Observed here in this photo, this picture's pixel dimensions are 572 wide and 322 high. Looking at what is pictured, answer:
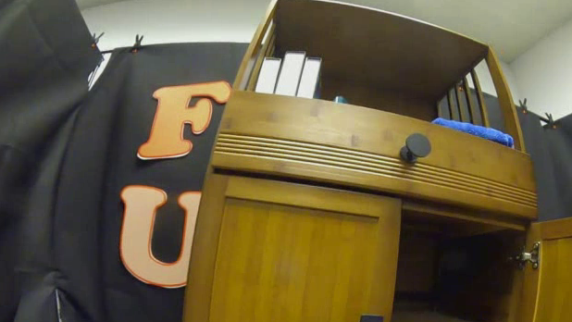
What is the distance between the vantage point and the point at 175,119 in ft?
2.946

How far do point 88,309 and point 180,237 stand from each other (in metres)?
0.446

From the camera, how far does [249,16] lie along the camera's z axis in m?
1.638

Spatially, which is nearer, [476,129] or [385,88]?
[476,129]

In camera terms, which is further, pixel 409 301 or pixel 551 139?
pixel 551 139

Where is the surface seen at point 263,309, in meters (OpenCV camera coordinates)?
(-0.032, 0.210, 0.328)

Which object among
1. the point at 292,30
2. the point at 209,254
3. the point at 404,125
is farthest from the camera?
the point at 292,30

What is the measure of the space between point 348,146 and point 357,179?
0.196 ft

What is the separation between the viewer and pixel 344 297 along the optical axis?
0.333 metres

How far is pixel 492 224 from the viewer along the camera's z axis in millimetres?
400

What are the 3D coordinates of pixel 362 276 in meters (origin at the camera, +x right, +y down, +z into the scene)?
(0.100, 0.167, 0.347)

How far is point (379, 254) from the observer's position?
14.23 inches

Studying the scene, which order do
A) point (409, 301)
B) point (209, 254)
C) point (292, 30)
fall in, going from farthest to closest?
point (292, 30) → point (409, 301) → point (209, 254)

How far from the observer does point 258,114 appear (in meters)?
0.450

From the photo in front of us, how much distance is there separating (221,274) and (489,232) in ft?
1.766

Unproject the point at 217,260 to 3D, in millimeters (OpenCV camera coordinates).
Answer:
(-90, 141, 351)

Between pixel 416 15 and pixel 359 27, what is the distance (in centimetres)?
184.3

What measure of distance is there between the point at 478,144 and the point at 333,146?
267 mm

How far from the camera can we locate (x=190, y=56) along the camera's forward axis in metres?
1.036

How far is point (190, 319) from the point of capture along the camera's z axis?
312 millimetres

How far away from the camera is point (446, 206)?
402 millimetres

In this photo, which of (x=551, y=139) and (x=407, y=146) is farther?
(x=551, y=139)

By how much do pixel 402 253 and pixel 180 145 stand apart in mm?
718
